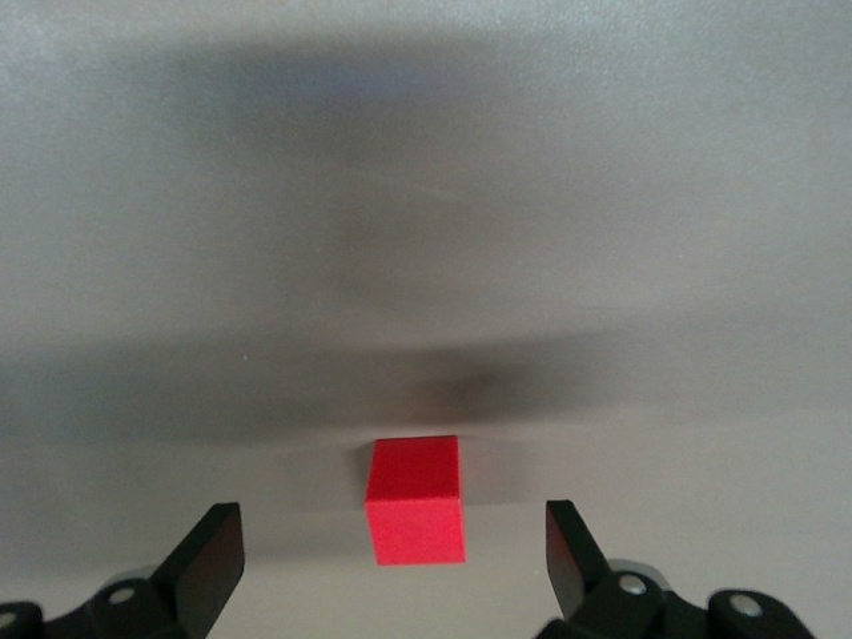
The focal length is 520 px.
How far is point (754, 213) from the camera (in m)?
0.166
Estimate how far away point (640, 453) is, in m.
0.214
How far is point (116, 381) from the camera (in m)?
0.203
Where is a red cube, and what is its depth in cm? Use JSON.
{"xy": [413, 502], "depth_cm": 18.5}
